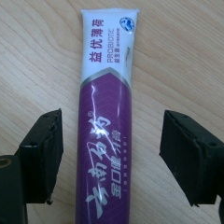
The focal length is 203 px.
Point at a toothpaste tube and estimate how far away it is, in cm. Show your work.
Pixel: (107, 116)
Endpoints: (79, 115), (131, 117)
Apparent size = sqrt((131 - 79)**2 + (117 - 115)**2) = 52 px
Physical size ~ 2.8 cm
Distance from the camera = focal length * physical size / apparent size = 203 * 2.8 / 52 = 10.9 cm
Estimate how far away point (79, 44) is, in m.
0.160
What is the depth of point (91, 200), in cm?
9.2
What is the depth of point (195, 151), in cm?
7.2
